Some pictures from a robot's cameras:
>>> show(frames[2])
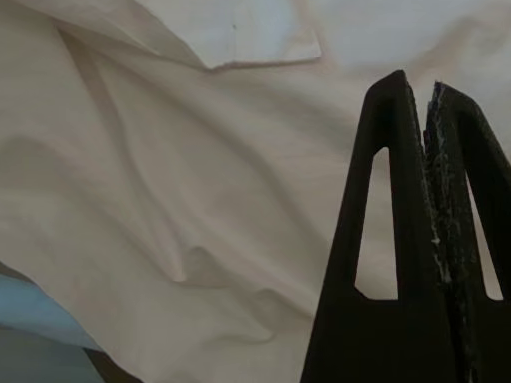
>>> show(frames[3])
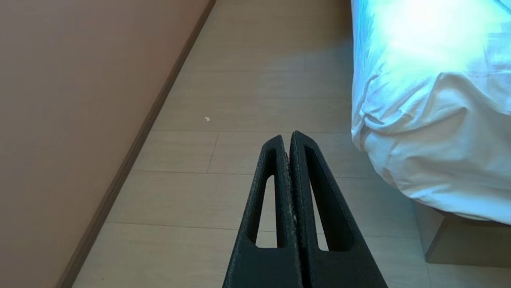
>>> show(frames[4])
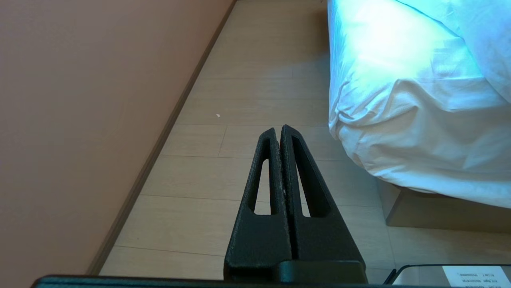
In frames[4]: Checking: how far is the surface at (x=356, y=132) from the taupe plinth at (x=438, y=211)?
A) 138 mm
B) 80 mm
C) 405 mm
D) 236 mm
C
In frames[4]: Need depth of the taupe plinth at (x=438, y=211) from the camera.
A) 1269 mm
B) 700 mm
B
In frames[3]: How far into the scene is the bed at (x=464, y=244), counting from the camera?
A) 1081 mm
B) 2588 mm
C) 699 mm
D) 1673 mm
C
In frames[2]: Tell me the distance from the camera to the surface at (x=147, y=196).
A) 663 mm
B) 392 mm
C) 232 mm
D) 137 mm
B
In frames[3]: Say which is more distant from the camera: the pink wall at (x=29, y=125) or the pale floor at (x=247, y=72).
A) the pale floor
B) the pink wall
A
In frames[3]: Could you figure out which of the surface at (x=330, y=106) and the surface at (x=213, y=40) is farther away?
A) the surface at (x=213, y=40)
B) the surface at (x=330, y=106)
A
